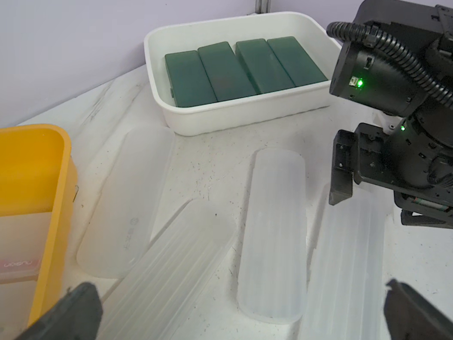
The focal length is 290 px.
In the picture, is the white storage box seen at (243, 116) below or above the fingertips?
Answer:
In the picture, the white storage box seen at (243, 116) is above the fingertips.
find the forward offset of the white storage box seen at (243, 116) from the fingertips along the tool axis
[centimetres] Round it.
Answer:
Around 37 centimetres.
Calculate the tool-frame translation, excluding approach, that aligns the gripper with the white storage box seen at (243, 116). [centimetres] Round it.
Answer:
Left by 1 centimetre, down by 10 centimetres.
